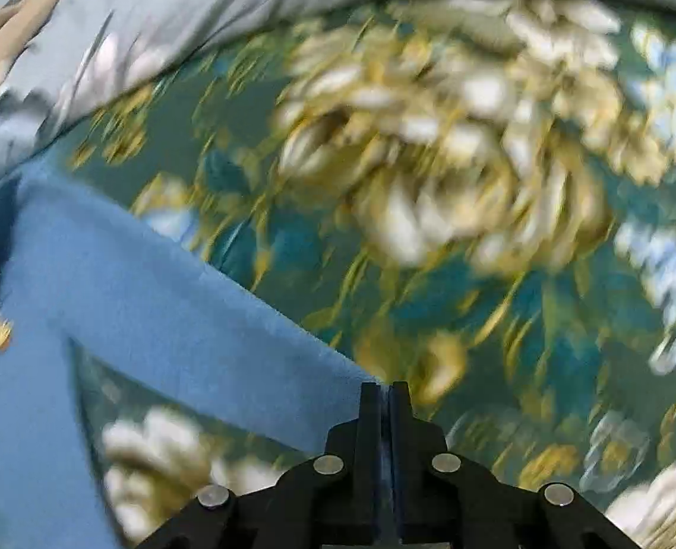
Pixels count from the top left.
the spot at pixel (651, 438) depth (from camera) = 6.0in.
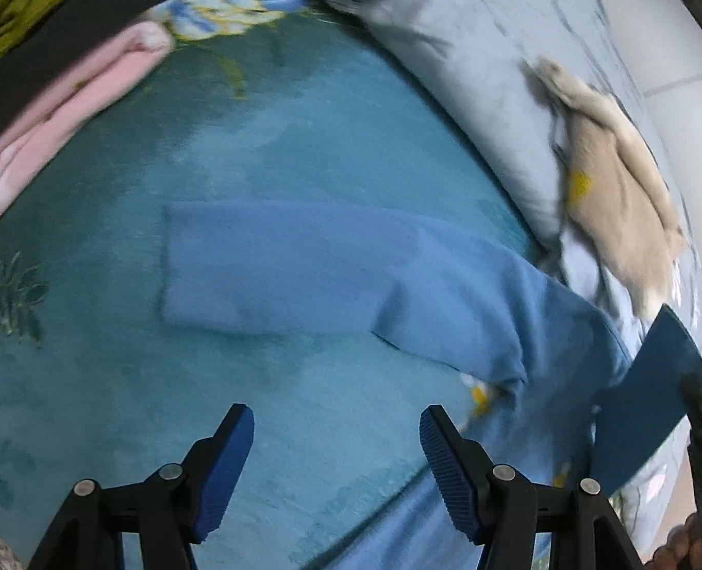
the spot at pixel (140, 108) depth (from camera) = 6.9in.
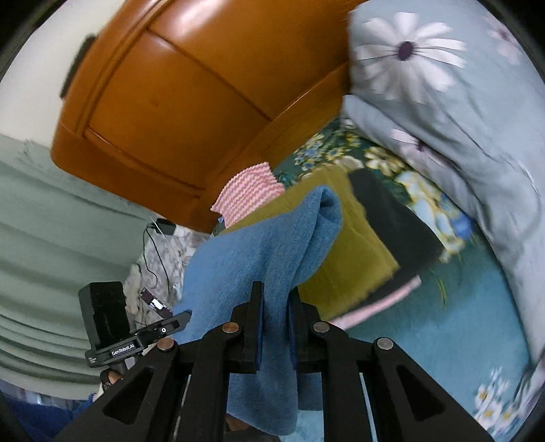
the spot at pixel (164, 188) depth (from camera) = 20.0in.
